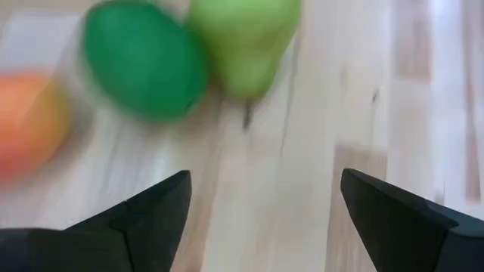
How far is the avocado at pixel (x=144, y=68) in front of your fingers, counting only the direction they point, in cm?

4.4 centimetres

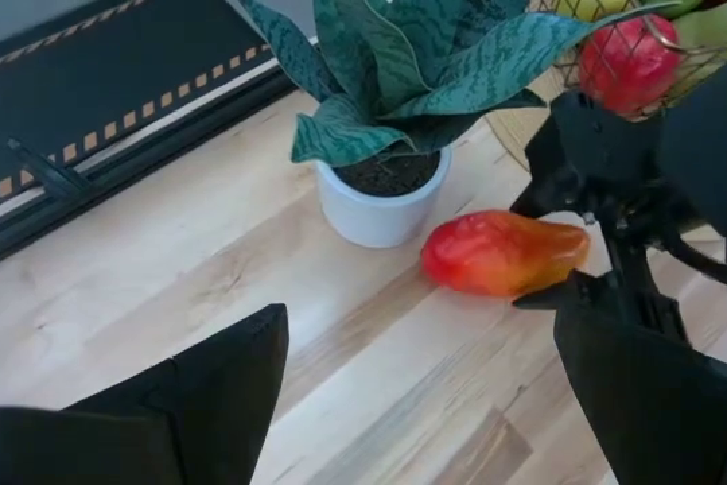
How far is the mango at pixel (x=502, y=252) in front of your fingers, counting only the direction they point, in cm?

18.3 centimetres

